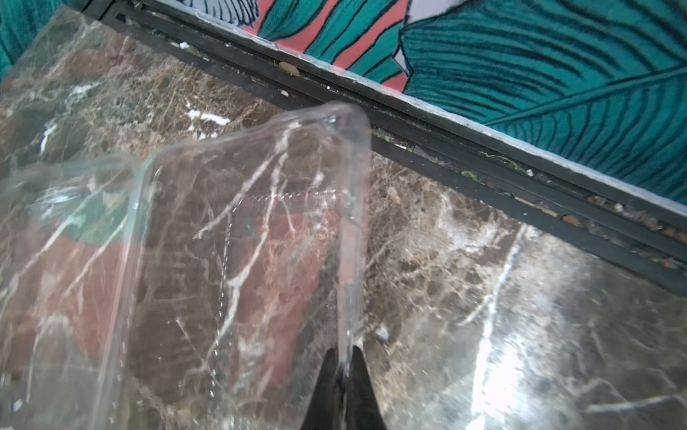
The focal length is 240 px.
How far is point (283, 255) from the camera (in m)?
0.173
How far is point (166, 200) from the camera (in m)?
0.195
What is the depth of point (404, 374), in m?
0.149
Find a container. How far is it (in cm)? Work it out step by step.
Pixel: (251, 202)
Endpoints: (142, 260), (362, 273)
Span in pixels = √((362 - 142)² + (273 - 260)²) = 220 px
True span ≈ 16.9 cm
Depth = focal length × true span / span in pixels = 240 × 16.9 / 220 = 18.4 cm
